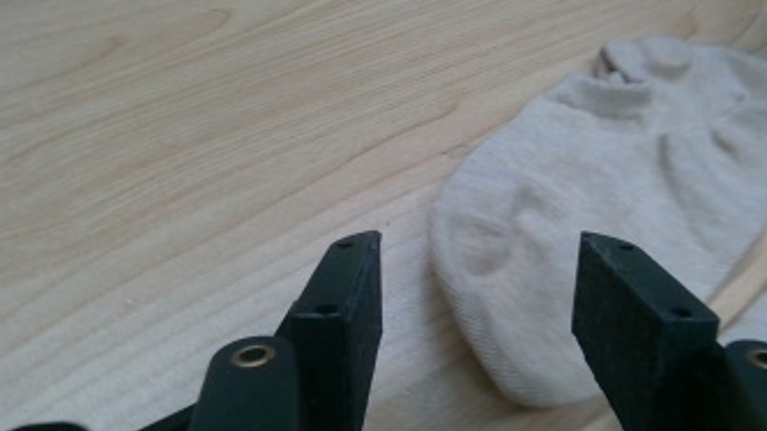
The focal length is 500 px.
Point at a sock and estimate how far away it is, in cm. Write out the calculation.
Position in the image: (646, 155)
Edge pixels: (533, 103), (696, 293)
Span in pixels = √((696 - 533)² + (293 - 103)²) = 250 px
Actual span ≈ 8.4 cm
Distance = focal length · actual span / span in pixels = 500 · 8.4 / 250 = 16.8 cm
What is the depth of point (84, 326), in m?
0.126
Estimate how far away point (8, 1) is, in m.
0.195
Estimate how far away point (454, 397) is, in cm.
12.4
